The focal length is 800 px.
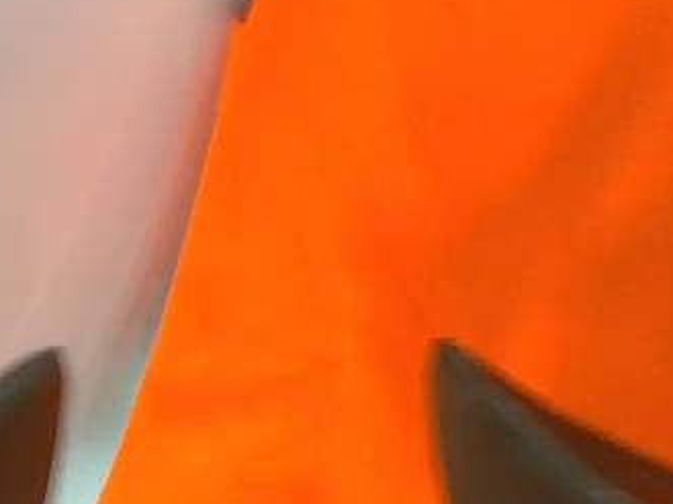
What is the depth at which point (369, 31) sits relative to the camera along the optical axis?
0.204 m

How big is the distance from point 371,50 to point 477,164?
0.040m

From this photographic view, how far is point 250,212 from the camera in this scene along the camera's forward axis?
8.61 inches

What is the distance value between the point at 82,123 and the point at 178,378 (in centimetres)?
7.5

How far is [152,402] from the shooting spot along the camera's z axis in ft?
0.737

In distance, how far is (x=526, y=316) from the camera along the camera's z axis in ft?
0.619

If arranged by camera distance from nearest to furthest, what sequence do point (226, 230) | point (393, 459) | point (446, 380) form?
point (446, 380) < point (393, 459) < point (226, 230)

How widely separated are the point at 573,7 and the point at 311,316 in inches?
3.75

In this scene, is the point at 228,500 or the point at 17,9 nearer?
the point at 17,9

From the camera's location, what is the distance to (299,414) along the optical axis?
20.9cm

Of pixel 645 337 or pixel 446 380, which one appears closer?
pixel 446 380

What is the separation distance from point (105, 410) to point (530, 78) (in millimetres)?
166

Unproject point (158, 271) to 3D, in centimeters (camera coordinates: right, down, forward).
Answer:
(-5.6, 0.6, 24.9)

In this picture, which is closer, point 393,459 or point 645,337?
point 645,337

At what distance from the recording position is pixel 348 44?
0.678 ft

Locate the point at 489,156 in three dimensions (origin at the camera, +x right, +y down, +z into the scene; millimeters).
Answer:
(35, -22, 193)

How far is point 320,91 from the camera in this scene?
0.210 m

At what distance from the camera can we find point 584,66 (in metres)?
0.184

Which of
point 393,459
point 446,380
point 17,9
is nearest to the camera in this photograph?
point 446,380

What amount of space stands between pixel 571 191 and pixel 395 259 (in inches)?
1.72

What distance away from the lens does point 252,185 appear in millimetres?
219

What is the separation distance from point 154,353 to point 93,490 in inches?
3.08

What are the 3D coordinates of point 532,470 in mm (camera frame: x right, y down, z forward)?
(24, 27, 101)
